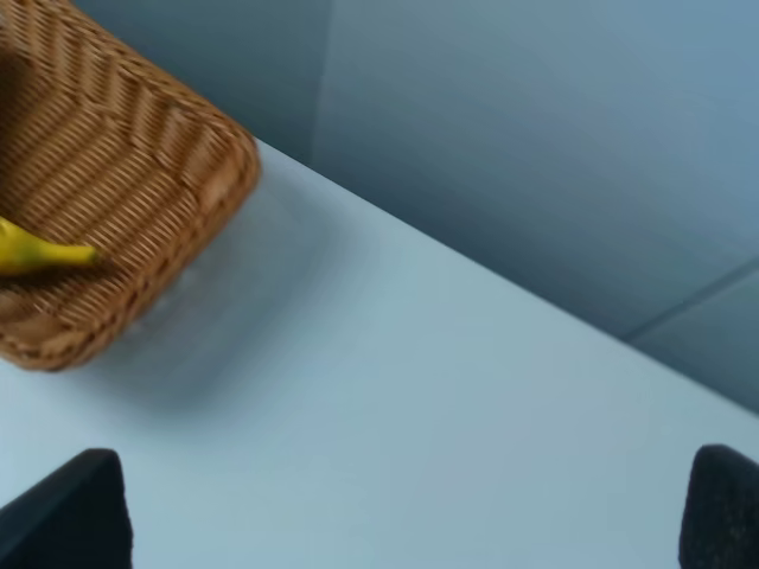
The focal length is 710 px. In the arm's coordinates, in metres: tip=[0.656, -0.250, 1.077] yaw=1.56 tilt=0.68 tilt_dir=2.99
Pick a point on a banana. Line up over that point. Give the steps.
Banana: at (25, 254)
Spot straight below the gripper: (317, 489)
Error right in the image ≈ -0.194 m
Error up in the image ≈ 0.148 m
Image right, in the arm's axes = (cos(yaw), sin(yaw)) = (cos(1.56), sin(1.56)) = (0.011, 1.000)
Image up, in the arm's axes = (-sin(yaw), cos(yaw)) = (-1.000, 0.011)
Move = error right * image right + error up * image up = -0.194 * (0.011, 1.000) + 0.148 * (-1.000, 0.011) = (-0.150, -0.192) m
Target = tip + move = (0.656, -0.250) + (-0.150, -0.192) = (0.506, -0.442) m
Length of the move = sqrt((-0.150)^2 + (-0.192)^2) = 0.244 m
Already lined up (within 0.02 m)? 0.244 >= 0.02, so no
